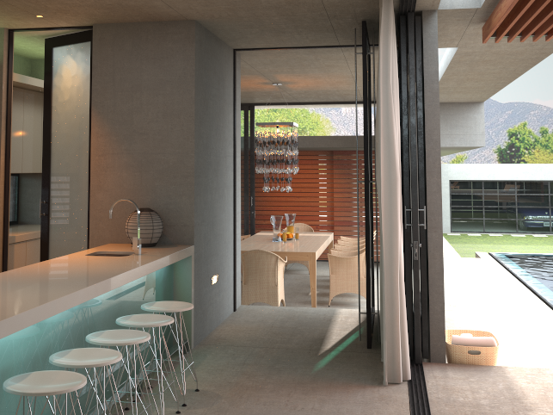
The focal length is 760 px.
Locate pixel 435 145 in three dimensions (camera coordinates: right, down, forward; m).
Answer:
(1.35, -0.53, 6.55)

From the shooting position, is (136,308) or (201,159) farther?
(201,159)

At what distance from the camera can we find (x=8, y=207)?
7.31 m

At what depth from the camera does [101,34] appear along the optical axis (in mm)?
6939

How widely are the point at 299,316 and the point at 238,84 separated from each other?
107 inches

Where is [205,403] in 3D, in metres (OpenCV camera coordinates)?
(-0.49, 1.31, 5.38)

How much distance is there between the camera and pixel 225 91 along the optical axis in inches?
321

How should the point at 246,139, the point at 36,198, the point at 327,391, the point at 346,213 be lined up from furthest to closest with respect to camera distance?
the point at 346,213, the point at 246,139, the point at 36,198, the point at 327,391

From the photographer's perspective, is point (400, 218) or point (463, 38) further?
point (463, 38)

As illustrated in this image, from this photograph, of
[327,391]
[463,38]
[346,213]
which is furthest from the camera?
[346,213]

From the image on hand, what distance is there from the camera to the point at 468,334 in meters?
9.22

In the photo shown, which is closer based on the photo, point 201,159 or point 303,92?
point 201,159

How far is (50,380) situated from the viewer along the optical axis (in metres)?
3.62

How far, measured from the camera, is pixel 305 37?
7.82 m

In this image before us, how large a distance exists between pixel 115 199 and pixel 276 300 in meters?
3.43

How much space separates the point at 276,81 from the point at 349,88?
1.68 metres

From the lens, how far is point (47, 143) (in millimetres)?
7670

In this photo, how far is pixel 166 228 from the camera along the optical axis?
6938mm

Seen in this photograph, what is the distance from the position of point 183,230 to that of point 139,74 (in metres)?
1.49

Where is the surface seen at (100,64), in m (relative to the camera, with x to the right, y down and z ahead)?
(-1.65, -1.33, 6.96)

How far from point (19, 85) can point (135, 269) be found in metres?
3.69

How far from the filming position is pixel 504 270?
1483 cm

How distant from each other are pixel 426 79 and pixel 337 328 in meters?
2.73
